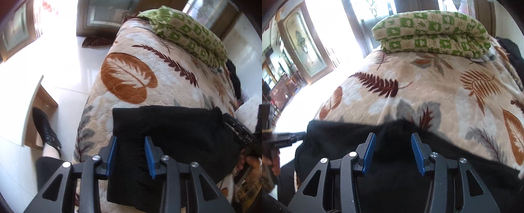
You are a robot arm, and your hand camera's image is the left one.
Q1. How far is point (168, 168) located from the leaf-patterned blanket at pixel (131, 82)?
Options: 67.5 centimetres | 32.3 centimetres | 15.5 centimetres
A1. 15.5 centimetres

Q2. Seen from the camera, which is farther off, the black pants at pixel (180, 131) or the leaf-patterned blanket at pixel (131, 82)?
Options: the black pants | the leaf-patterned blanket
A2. the leaf-patterned blanket

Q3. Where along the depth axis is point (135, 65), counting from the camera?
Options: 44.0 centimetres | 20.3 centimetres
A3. 20.3 centimetres

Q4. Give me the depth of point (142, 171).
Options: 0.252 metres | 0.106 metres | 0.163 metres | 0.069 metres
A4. 0.106 metres

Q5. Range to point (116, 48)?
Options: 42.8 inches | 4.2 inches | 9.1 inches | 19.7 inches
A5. 9.1 inches

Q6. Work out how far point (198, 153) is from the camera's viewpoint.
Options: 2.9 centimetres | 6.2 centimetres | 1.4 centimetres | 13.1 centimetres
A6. 13.1 centimetres

